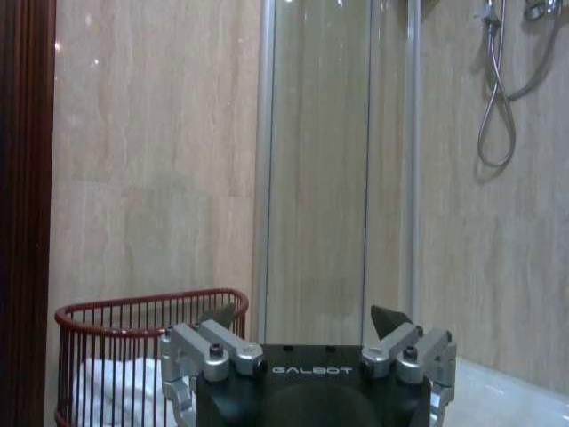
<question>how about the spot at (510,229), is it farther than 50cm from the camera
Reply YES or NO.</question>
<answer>YES</answer>
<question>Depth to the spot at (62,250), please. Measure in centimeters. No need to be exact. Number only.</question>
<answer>61</answer>
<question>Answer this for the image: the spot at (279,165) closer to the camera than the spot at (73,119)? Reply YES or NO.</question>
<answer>NO</answer>
